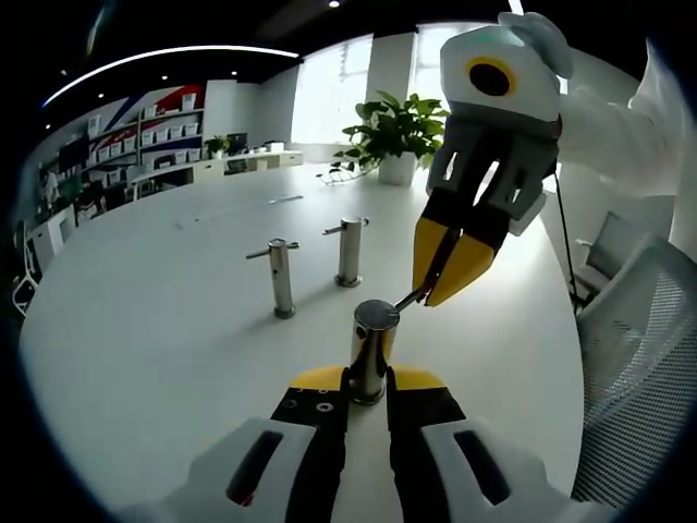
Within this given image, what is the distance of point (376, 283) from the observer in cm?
23.4

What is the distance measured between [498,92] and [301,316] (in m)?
0.21

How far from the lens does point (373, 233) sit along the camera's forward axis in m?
0.35

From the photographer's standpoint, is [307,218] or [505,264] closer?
[505,264]

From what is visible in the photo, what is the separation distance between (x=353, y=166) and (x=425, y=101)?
363 mm

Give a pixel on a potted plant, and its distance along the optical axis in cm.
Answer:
(394, 133), 69.9 cm

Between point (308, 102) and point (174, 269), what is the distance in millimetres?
4334

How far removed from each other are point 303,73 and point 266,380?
493.6 cm

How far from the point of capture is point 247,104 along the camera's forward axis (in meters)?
4.01

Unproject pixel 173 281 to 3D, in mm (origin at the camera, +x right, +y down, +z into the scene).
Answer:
(-210, 17, 191)

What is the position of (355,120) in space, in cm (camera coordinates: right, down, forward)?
(-11.5, -212.1, 287.0)

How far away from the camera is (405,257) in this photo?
0.29m

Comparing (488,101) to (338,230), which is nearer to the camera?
(488,101)

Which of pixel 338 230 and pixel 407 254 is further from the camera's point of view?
pixel 407 254

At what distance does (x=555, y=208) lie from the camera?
1620 mm

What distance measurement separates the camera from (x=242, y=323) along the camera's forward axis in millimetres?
163

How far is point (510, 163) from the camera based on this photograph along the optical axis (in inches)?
4.29

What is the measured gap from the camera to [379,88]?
233.9cm

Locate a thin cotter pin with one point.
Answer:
[408,300]
